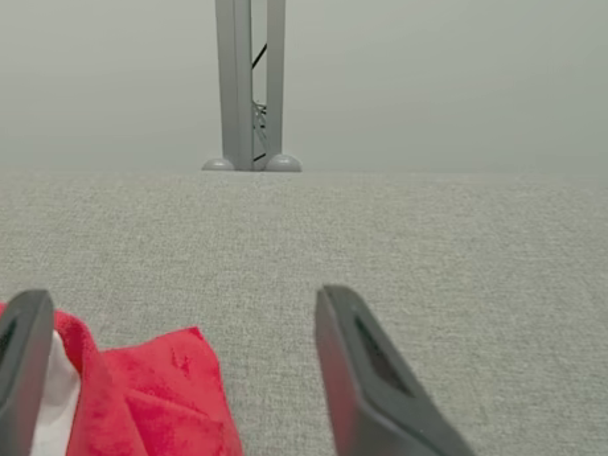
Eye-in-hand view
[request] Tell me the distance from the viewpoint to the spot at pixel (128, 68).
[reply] The camera is 67.8 cm from the spot at pixel (128, 68).
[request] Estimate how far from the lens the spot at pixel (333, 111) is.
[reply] Estimated at 72.3 cm.
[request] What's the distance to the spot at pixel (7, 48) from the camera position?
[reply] Roughly 65.9 cm.
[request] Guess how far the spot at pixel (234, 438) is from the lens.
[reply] Close to 20.4 cm.
